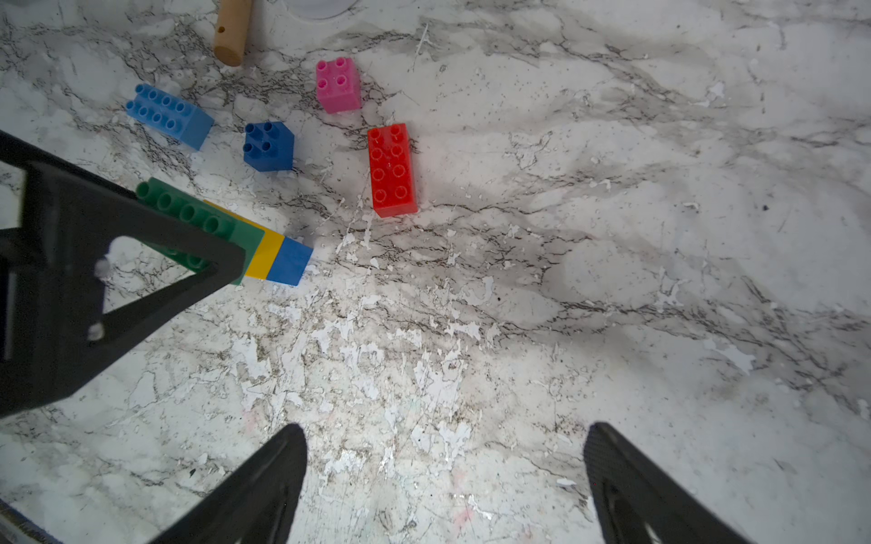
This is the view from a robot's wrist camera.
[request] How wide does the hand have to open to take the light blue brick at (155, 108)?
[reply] 3.2 cm
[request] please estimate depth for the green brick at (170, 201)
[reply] 15.0 cm
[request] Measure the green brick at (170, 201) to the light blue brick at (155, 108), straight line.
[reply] 19.8 cm
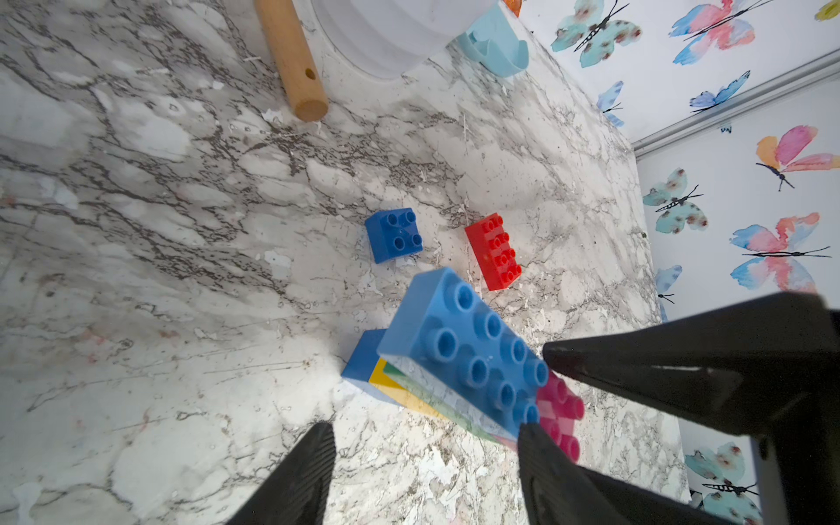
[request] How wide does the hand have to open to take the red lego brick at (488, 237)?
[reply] 3.5 cm
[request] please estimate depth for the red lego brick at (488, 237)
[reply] 27.4 cm
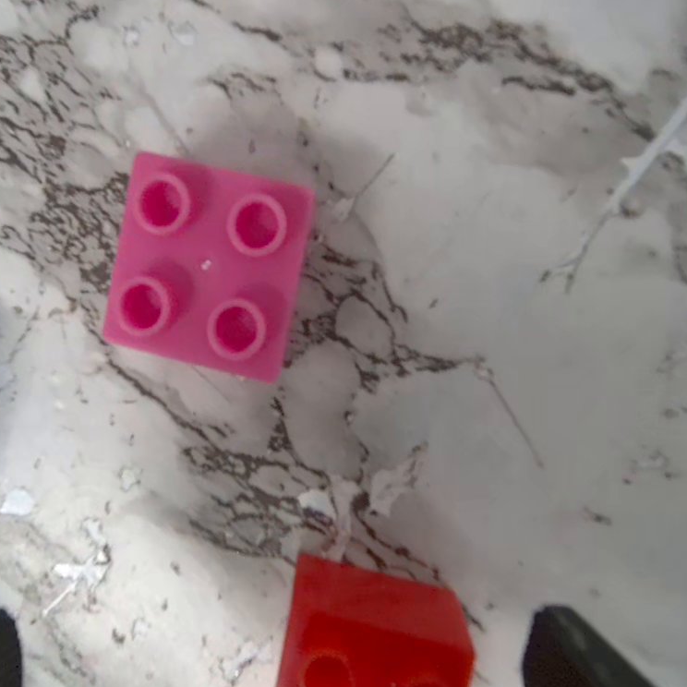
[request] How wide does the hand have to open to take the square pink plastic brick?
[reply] 3.1 cm
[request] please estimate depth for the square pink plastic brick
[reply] 10.4 cm
